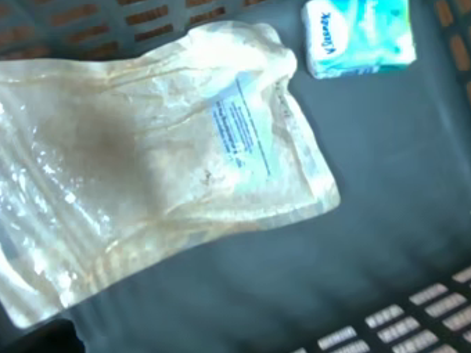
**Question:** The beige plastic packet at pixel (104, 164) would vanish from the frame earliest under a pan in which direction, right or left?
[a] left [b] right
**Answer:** b

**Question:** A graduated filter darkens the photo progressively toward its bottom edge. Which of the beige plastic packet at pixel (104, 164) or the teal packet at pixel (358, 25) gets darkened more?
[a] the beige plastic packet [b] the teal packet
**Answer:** a

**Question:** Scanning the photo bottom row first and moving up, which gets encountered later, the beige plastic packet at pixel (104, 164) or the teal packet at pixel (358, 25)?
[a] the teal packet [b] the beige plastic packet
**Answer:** a

